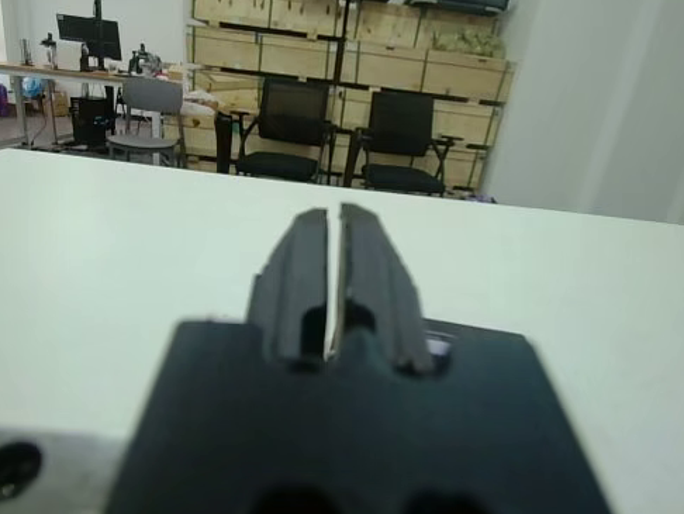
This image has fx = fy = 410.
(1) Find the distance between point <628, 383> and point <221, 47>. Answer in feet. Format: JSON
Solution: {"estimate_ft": 10.7}
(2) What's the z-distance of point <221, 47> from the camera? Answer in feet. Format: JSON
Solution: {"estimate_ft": 9.6}
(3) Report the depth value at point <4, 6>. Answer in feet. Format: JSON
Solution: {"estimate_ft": 11.3}
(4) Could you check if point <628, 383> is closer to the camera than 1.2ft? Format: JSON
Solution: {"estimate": true}
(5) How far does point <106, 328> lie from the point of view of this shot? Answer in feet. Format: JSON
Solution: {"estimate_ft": 0.8}
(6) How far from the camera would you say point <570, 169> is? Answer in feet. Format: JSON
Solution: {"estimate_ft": 8.1}
